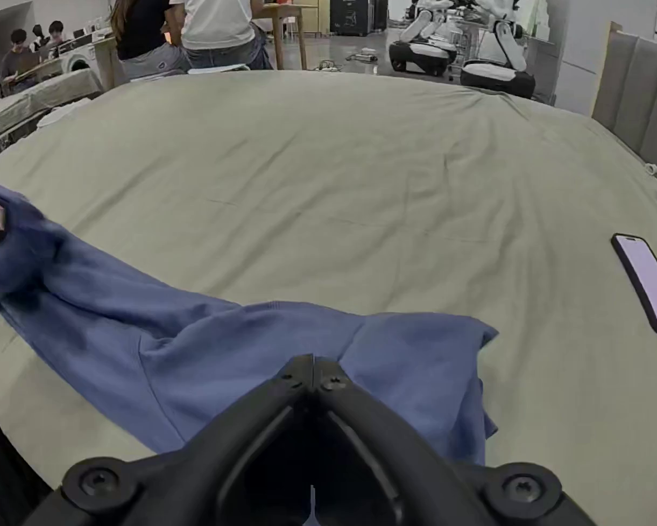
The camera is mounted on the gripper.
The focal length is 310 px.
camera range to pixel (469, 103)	27 inches
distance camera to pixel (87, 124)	25 inches
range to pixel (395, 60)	115 inches
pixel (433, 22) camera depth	105 inches
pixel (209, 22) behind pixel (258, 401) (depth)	38 inches
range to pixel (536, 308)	10 inches
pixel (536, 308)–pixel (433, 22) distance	151 inches
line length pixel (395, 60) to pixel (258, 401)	148 inches
